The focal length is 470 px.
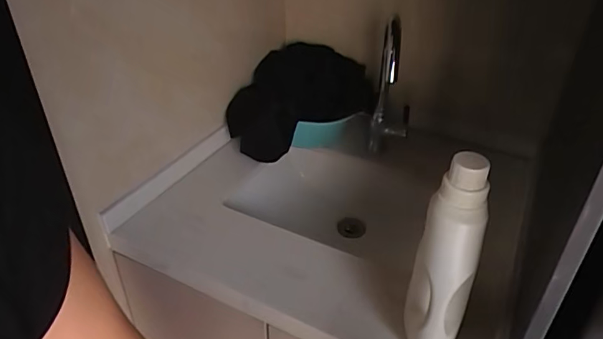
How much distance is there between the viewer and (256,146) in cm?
101.9

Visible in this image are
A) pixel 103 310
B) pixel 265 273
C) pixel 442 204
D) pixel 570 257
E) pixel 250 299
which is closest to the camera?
pixel 103 310

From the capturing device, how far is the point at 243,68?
105.9 cm

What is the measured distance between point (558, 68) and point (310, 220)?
67.2 centimetres

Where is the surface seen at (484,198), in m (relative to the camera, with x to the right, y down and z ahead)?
(0.240, 0.038, 0.616)

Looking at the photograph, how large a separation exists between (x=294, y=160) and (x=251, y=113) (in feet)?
0.494

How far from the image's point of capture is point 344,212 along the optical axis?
1114 mm

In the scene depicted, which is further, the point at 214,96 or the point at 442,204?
the point at 214,96

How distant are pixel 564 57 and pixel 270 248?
0.780 meters

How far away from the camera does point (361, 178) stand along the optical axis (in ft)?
3.599

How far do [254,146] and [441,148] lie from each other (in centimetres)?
48.0

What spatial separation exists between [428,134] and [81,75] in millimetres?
787

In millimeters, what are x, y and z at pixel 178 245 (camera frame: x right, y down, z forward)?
(-232, 143, 889)

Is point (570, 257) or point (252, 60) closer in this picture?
point (570, 257)

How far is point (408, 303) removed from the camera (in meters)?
0.699

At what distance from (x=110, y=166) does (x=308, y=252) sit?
380 millimetres

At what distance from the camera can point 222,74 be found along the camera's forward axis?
1051 millimetres

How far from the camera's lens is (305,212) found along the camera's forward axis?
3.639ft

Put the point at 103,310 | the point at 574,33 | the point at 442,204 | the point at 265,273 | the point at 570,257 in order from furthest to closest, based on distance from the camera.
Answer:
1. the point at 574,33
2. the point at 265,273
3. the point at 442,204
4. the point at 570,257
5. the point at 103,310

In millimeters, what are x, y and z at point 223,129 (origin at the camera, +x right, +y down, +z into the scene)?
(-171, -88, 1035)

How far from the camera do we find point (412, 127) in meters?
1.154

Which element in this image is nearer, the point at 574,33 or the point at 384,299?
the point at 384,299

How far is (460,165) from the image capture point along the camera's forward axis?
23.31 inches
